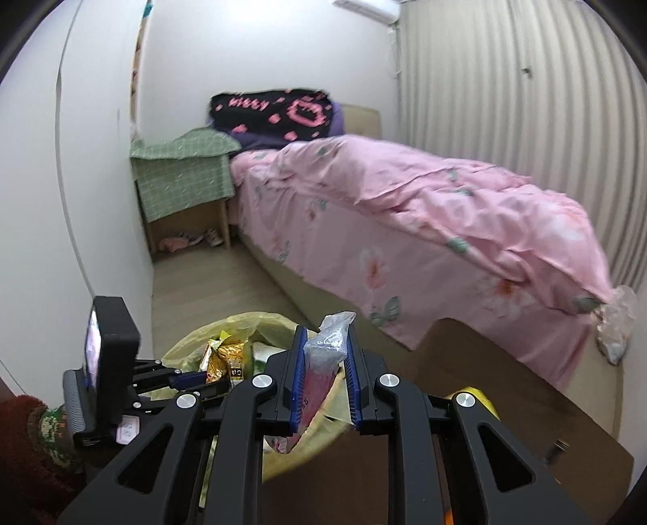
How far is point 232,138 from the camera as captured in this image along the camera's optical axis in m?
1.425

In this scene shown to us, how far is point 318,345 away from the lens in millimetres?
100

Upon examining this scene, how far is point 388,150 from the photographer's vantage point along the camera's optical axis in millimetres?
545

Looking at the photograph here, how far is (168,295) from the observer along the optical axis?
1177 millimetres

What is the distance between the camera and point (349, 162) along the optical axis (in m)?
0.529

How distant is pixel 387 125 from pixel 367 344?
2410 millimetres

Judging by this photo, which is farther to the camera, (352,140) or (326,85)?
(326,85)

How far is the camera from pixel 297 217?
0.869 m

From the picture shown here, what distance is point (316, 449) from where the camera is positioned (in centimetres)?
17.9

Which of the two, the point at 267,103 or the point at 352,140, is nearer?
the point at 352,140

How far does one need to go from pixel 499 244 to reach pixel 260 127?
1.722 m

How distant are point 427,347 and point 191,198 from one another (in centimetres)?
148.4

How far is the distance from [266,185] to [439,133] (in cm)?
188.6

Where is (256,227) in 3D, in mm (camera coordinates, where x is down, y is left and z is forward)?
(-232, 356, 1269)

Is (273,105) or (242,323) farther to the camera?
(273,105)

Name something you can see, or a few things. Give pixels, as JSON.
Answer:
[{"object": "clear-topped pink plastic wrapper", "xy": [324, 364]}]

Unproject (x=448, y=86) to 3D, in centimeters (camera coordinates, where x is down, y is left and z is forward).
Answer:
(-172.6, -115.4, 163.0)

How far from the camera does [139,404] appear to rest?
0.140 meters
